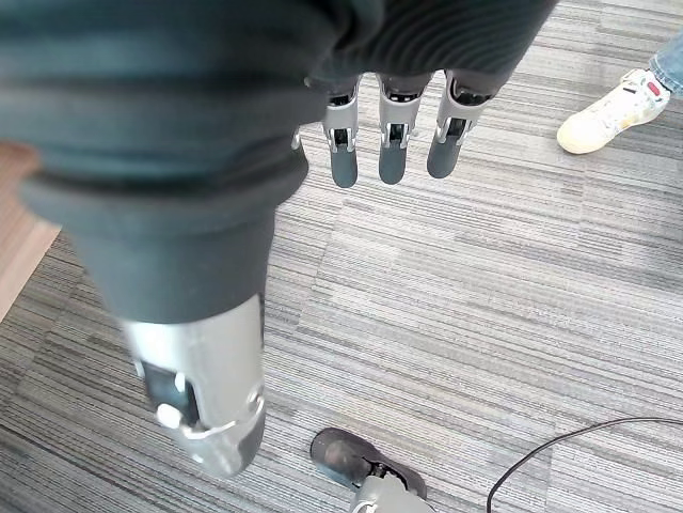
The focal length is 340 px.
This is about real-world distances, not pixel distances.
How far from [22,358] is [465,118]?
0.841m

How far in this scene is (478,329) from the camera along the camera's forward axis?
57.1 centimetres

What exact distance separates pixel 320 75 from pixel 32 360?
32.11 inches

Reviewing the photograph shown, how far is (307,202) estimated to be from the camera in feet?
2.243

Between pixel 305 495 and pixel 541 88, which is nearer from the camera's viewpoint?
pixel 305 495

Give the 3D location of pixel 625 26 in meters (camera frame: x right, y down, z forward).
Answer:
(0.679, -0.557, 0.743)

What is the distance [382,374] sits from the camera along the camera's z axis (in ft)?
1.847

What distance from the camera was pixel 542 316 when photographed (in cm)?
56.8

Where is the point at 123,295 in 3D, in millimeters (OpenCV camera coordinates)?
(-35, 4, 59)

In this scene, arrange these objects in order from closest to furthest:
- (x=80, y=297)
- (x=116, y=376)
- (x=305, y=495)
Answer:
(x=305, y=495)
(x=116, y=376)
(x=80, y=297)

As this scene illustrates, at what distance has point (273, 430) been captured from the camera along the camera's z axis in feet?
1.835

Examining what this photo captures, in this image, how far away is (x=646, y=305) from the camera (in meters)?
0.557

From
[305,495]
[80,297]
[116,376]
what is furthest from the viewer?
[80,297]

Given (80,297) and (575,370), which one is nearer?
(575,370)

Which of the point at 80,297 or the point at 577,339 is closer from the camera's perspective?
the point at 577,339

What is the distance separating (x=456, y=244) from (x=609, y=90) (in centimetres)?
48.4

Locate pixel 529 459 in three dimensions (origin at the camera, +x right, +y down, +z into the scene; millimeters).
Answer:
(306, 279, 506)

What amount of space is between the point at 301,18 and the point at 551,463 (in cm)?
65.0

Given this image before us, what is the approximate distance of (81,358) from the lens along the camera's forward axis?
629mm

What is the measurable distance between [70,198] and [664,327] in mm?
774

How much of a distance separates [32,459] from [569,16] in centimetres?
141.8

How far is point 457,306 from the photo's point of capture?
0.587m

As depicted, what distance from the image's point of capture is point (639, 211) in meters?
0.609
